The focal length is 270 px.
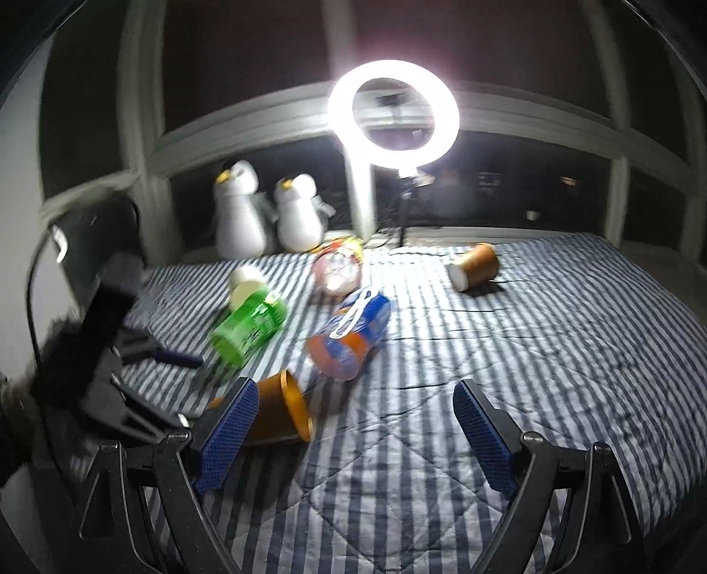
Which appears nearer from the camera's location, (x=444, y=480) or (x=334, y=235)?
(x=444, y=480)

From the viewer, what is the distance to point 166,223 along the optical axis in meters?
0.787

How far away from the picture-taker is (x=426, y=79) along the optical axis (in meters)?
0.358

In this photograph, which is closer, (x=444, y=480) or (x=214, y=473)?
(x=214, y=473)

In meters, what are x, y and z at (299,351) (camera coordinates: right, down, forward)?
(-0.077, 0.063, 0.371)

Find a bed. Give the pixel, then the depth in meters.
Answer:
(552, 353), 0.300 meters

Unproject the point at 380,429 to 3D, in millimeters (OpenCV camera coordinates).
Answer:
(25, 123, 253)

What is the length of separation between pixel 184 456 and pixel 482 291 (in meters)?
0.486

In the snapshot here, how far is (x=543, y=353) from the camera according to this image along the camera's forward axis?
0.304 meters

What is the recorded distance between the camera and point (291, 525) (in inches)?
6.75

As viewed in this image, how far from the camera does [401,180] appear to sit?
0.614 m

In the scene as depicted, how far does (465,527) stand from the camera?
0.153 metres

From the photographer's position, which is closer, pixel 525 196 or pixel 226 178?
pixel 226 178

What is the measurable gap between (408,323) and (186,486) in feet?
1.212

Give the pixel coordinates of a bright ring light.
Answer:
(394,115)

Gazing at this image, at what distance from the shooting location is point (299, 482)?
0.680ft

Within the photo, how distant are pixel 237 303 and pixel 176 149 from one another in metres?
0.652

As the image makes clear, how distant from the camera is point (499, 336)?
346 mm

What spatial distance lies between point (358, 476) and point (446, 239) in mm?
658
